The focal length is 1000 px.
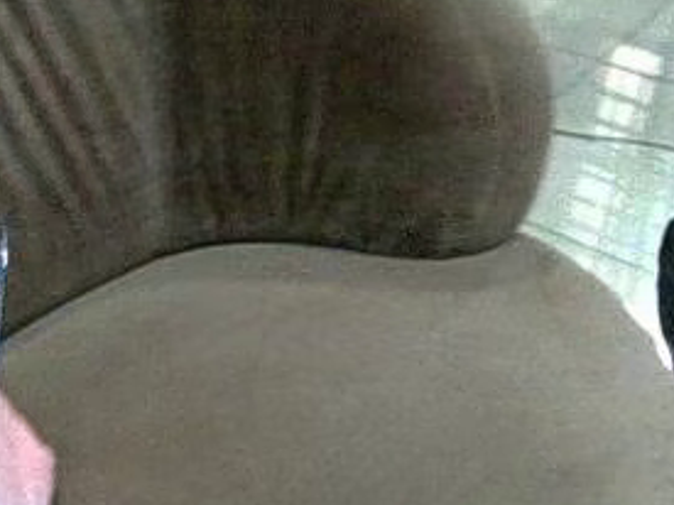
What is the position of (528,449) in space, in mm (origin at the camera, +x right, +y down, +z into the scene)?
(93, 96, 515)

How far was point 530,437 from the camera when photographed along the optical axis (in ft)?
1.72

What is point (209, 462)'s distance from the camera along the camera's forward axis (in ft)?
1.65

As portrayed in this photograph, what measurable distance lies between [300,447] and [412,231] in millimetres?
193

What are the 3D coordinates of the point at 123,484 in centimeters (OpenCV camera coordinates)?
(-10.4, 11.2, 49.3)

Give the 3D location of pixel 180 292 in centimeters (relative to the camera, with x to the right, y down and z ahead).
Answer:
(-9.9, 2.5, 62.5)

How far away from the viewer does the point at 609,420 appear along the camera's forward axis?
0.54 meters

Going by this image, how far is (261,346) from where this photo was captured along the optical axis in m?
0.58

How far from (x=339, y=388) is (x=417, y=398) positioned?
0.04 metres

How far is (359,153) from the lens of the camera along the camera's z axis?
0.63 metres

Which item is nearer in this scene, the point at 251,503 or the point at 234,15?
the point at 251,503

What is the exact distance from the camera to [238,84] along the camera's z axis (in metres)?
0.62

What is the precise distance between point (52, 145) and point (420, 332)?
9.59 inches

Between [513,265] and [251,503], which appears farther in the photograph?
[513,265]

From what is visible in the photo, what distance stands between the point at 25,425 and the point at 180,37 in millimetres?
254

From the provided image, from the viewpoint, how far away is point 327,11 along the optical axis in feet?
1.99

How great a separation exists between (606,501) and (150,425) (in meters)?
0.23

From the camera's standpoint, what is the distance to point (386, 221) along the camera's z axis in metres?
0.65

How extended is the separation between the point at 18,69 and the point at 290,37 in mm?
166

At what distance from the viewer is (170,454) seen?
1.664ft

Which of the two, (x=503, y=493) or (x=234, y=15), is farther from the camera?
(x=234, y=15)
